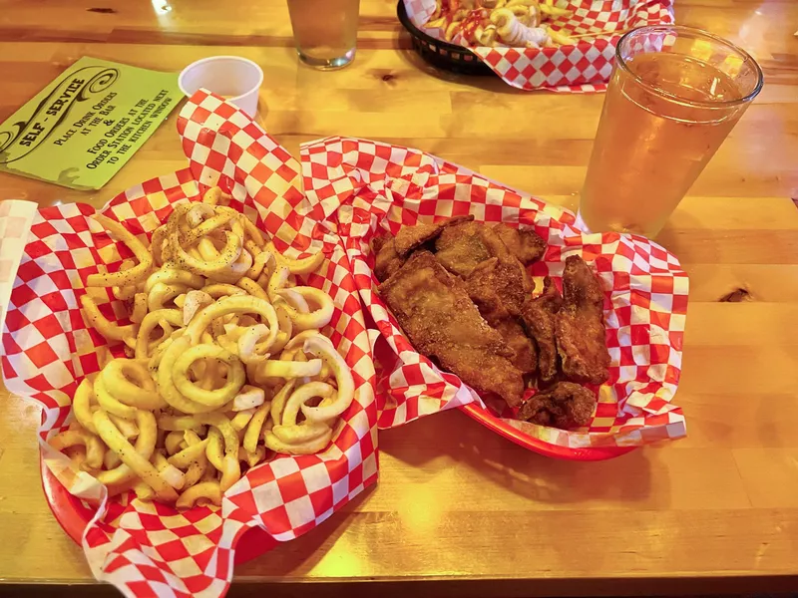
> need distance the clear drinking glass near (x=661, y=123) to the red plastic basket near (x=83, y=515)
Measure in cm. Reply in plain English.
Measured in 3D, the distance from the clear drinking glass near (x=661, y=123) to the red plastic basket near (x=83, y=515) is 38.0 centimetres.
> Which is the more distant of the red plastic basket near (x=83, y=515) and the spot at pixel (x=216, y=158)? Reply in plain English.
Out of the red plastic basket near (x=83, y=515) and the spot at pixel (x=216, y=158), the one further from the camera is the spot at pixel (x=216, y=158).
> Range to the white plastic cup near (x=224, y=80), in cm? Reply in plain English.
The white plastic cup near (x=224, y=80) lies at roughly 62.3 centimetres from the camera.
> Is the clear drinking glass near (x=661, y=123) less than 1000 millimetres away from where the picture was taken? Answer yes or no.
Yes.
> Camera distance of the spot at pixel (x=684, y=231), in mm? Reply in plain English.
Measured from the camera, the spot at pixel (x=684, y=231) is 558 millimetres away.
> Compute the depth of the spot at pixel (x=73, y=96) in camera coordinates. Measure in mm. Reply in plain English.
Seen from the camera, the spot at pixel (x=73, y=96) lies at a depth of 644 millimetres.
